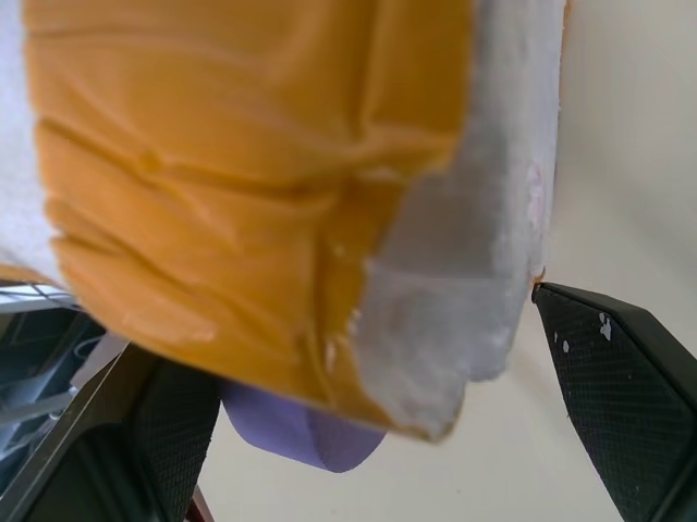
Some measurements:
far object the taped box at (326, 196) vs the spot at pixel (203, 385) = the spot at pixel (203, 385)
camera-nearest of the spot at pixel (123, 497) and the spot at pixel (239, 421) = the spot at pixel (123, 497)
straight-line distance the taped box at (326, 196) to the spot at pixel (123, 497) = 53 mm
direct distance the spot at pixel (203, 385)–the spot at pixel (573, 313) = 73 mm
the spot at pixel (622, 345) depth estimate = 70 mm
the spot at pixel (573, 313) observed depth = 85 mm
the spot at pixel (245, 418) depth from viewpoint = 84 mm
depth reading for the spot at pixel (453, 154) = 67 mm
